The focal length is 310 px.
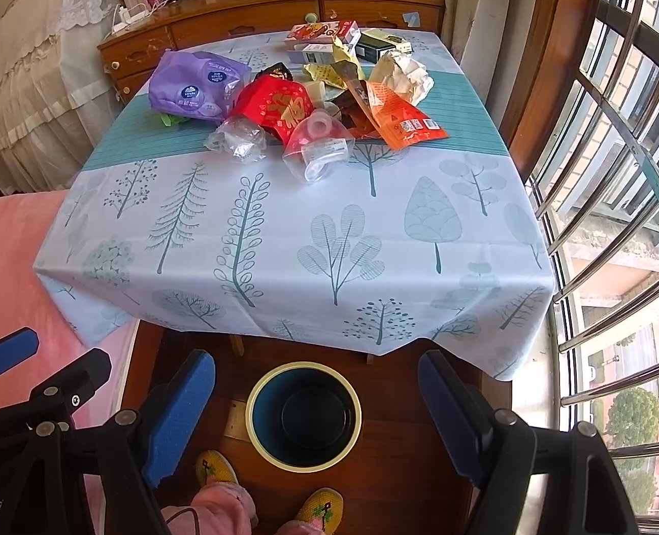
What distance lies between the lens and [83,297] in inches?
14.39

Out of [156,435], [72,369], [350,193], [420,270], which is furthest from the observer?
[350,193]

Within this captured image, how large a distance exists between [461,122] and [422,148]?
0.095 metres

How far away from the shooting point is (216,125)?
40.0cm

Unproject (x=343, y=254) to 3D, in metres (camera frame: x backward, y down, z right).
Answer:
(-0.284, -0.012, 0.013)

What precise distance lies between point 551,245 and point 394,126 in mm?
554

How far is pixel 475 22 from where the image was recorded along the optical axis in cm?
50.0

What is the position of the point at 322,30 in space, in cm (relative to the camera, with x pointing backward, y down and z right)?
(-44.5, -42.8, -0.8)

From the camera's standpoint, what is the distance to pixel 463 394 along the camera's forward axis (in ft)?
0.281

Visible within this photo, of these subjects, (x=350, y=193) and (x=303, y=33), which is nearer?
(x=350, y=193)

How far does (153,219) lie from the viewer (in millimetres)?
323

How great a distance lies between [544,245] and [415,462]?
74.3cm

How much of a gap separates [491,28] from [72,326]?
3.552ft

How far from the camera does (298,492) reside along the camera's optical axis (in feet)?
2.327

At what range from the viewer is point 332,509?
64.4cm

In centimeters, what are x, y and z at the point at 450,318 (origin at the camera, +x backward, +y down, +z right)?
(-33.3, 5.8, 13.7)

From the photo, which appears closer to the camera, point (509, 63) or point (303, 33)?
point (303, 33)

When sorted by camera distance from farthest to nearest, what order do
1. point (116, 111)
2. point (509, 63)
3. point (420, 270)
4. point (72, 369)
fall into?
point (116, 111) → point (509, 63) → point (420, 270) → point (72, 369)

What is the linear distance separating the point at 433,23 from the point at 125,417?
98.0cm

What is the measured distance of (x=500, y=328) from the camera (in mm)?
342

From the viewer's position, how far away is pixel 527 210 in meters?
0.298

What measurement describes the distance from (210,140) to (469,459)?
0.353 metres

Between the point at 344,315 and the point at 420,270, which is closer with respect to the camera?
the point at 420,270
